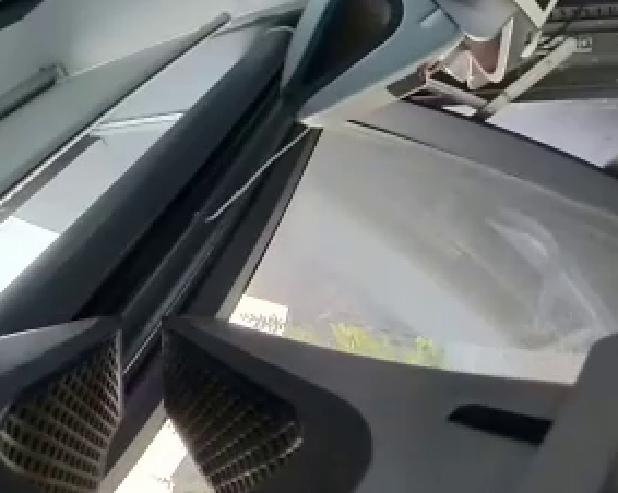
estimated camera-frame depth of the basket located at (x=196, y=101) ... no basket in view
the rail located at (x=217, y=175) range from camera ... 24.0 cm
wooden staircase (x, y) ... no wooden staircase in view
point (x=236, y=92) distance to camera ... 29.3 cm
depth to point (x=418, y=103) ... 42.8 cm
